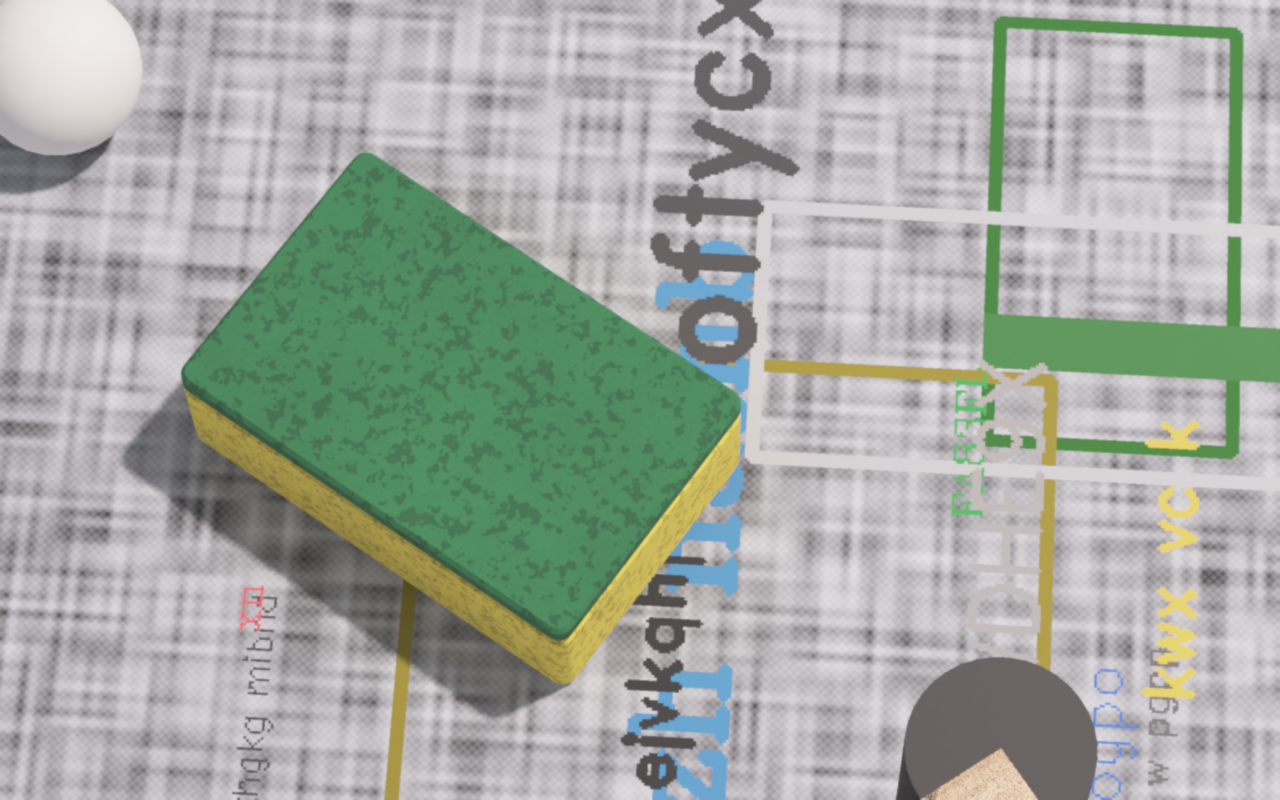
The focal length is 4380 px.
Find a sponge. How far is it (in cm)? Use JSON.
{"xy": [464, 416], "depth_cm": 96.8}
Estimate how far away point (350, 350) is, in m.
0.974
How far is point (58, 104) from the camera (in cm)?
100.3
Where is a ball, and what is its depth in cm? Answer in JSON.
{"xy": [65, 74], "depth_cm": 100.1}
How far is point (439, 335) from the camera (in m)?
0.976
